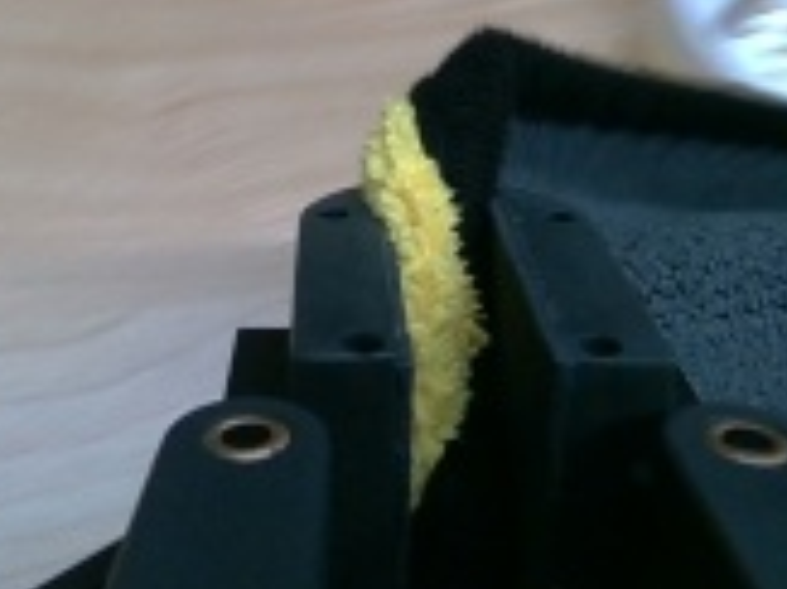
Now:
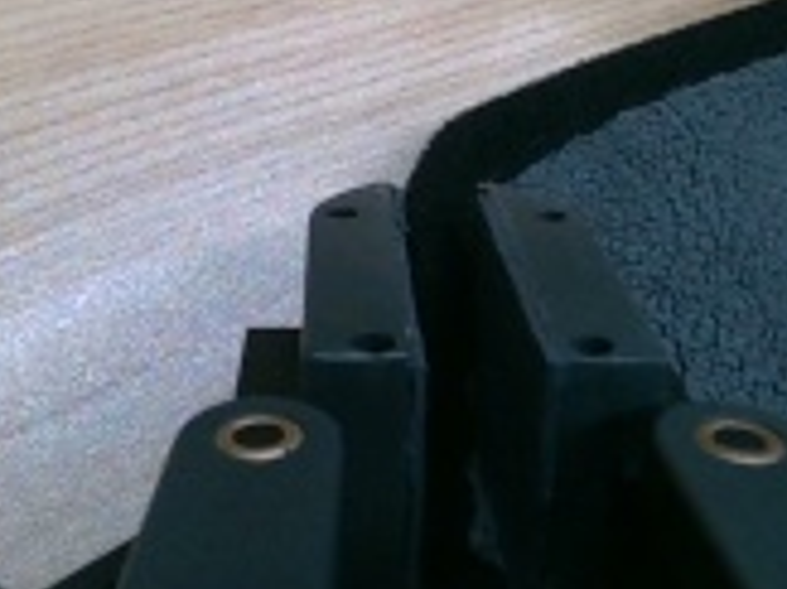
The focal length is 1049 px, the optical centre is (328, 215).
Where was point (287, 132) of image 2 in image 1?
hidden
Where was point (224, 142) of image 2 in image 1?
hidden
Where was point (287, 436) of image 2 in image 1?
on the gripper
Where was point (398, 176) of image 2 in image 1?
hidden
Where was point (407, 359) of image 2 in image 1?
on the gripper
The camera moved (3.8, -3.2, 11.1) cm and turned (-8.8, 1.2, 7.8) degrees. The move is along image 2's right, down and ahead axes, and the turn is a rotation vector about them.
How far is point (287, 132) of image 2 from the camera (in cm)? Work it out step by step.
Same point in image 1: hidden, so can't triangulate
Depth ≈ 12.4 cm
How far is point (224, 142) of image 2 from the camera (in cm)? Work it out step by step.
Same point in image 1: hidden, so can't triangulate
Depth ≈ 12.1 cm
